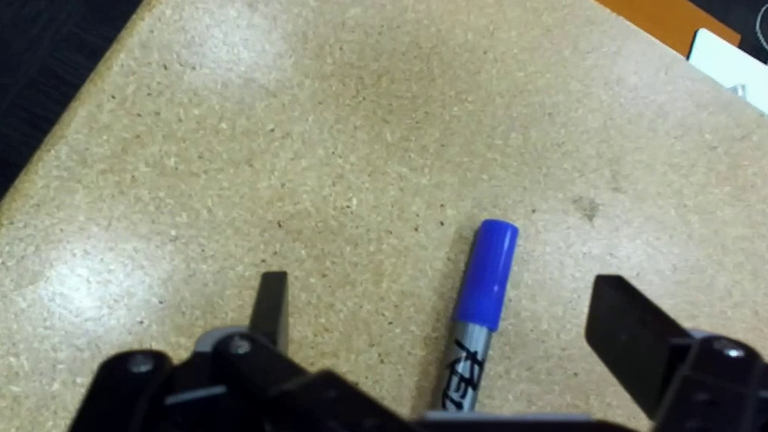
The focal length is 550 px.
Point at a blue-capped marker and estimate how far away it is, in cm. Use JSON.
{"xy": [478, 310], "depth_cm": 22.6}
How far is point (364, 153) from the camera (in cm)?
24.5
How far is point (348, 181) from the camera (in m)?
0.24
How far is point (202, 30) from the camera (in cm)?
23.7
